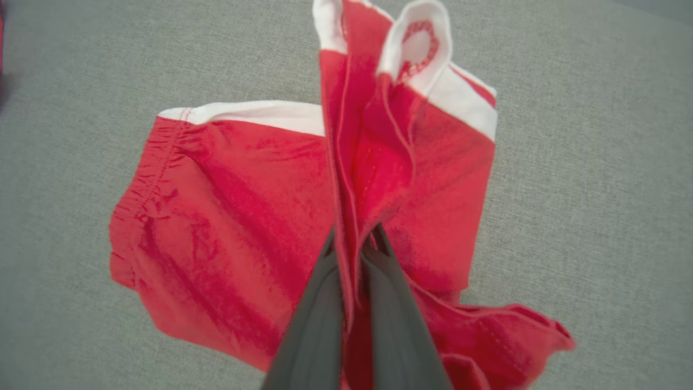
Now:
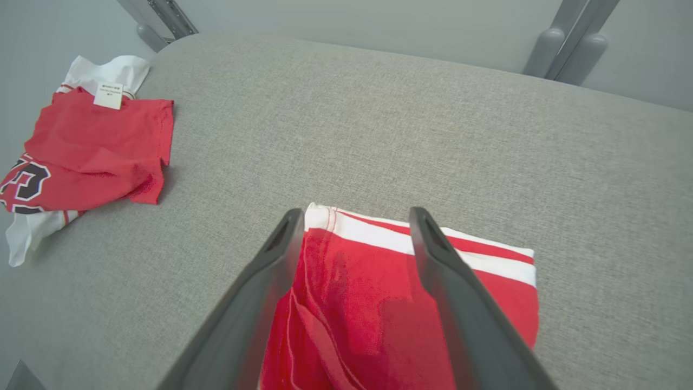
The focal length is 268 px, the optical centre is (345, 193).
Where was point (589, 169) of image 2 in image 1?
[458, 36]
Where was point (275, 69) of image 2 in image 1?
out of view
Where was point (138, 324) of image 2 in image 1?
out of view
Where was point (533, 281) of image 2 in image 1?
moved
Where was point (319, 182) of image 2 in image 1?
[175, 69]
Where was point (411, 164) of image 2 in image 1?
[278, 40]
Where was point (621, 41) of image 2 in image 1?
out of view
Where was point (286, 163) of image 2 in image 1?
[136, 51]
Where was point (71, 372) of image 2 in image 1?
out of view
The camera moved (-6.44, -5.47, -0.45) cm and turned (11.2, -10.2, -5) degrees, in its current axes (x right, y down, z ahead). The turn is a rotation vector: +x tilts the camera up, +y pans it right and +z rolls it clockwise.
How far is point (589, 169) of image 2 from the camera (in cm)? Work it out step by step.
Same point in image 1: (458, 36)
Lens distortion: too large to triangulate
Depth ≈ 21.4 cm
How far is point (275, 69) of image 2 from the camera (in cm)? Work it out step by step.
Same point in image 1: out of view, so can't triangulate
Depth ≈ 33.5 cm
